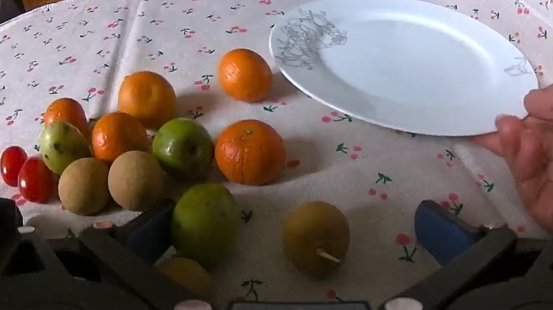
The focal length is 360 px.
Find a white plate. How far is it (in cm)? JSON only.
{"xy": [394, 62], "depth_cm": 25.8}
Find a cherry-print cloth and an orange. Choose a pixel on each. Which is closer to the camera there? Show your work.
Cherry-print cloth: pixel (172, 28), depth ≈ 30.3 cm
Orange: pixel (250, 151), depth ≈ 15.9 cm
Compare the depths: 15.9 < 30.3
Closer to the camera: orange
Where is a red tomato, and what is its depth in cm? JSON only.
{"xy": [12, 158], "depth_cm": 15.7}
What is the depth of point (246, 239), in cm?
14.6
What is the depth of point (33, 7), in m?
0.47
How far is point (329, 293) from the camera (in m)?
0.13
